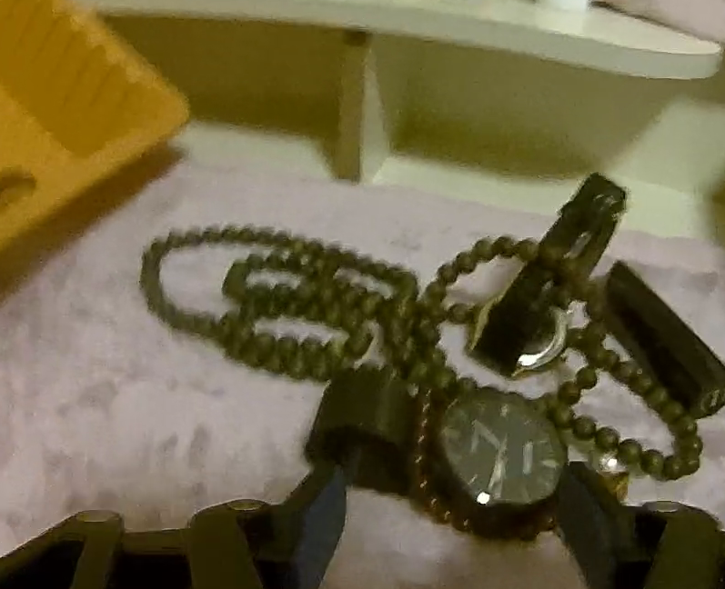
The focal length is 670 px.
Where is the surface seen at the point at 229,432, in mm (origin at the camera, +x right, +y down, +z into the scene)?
(-44, 44, 215)

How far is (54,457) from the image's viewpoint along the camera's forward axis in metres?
0.202

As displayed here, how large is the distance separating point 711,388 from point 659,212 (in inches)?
6.76

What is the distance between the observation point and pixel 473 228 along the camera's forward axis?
1.045 ft

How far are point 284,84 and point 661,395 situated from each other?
310 mm

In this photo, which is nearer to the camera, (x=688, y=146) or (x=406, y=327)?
(x=406, y=327)

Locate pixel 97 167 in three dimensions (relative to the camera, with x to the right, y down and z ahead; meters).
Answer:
(-0.121, -0.057, 0.288)

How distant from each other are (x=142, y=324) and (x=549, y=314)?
0.506ft

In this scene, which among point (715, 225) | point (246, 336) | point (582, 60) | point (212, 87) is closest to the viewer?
point (246, 336)

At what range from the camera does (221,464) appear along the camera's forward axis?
0.204 m

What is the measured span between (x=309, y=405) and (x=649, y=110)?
27.1cm

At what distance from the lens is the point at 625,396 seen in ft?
0.756

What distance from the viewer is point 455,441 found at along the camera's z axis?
18.4cm

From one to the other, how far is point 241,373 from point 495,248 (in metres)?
0.099

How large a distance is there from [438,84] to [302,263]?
175 millimetres

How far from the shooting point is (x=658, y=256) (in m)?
0.305

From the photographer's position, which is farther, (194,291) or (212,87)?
(212,87)

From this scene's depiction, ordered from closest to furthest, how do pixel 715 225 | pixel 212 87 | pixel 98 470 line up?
pixel 98 470 → pixel 715 225 → pixel 212 87

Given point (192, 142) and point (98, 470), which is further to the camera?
point (192, 142)

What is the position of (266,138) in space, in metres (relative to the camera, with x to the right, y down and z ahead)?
(-0.060, -0.095, 0.407)

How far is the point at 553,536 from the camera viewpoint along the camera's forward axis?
18.2 cm

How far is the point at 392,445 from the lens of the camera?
0.610 feet

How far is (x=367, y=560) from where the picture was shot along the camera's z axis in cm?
17.8
